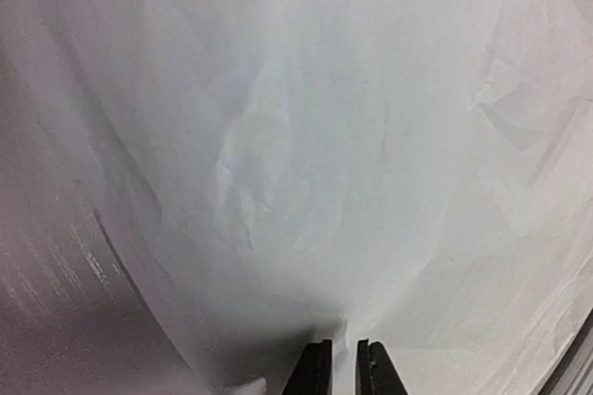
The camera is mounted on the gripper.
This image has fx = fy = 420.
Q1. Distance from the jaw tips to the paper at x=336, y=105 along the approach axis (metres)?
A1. 0.03 meters from the fingertips.

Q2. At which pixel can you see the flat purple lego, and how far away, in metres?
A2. The camera can't see the flat purple lego from here.

